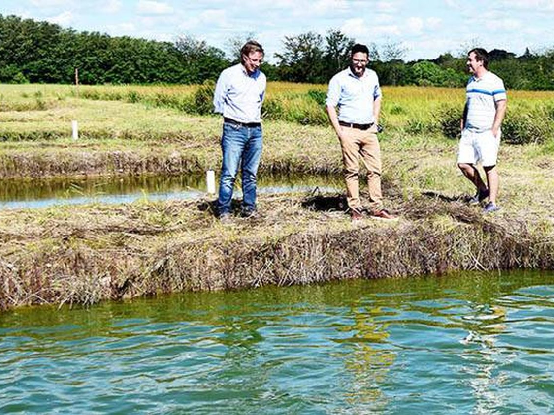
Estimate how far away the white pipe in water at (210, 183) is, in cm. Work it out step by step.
Edge pixels: (209, 169), (211, 194)
True span ≈ 34.2 cm
Span in the image = √((211 - 209)² + (194 - 169)²) = 25 px
Focal length ≈ 900 px
Distance from the camera = focal length × true span / span in the image = 900 × 34.2 / 25 = 1231.2 cm
